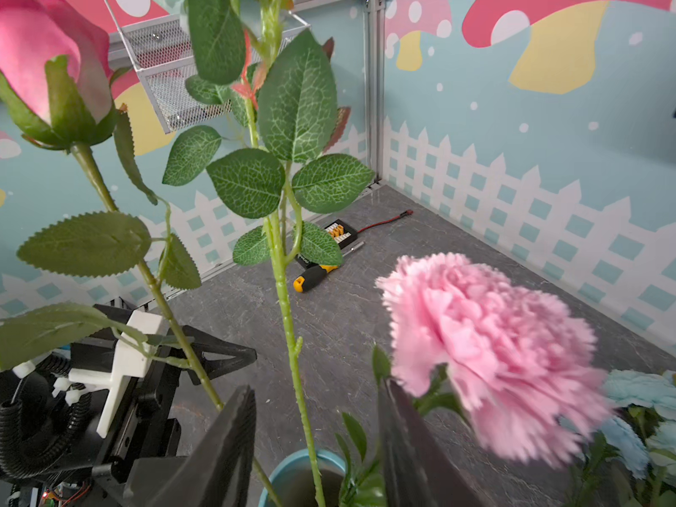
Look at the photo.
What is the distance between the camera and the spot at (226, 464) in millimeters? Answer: 62 millimeters
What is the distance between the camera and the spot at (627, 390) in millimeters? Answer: 377 millimeters
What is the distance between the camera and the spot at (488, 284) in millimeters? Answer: 103 millimeters
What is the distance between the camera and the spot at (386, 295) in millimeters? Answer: 106 millimeters
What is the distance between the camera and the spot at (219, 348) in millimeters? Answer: 273 millimeters
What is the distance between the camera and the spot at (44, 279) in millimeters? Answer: 494 millimeters
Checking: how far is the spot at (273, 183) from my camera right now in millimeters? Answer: 136 millimeters
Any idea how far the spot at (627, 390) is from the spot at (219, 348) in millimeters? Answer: 475 millimeters
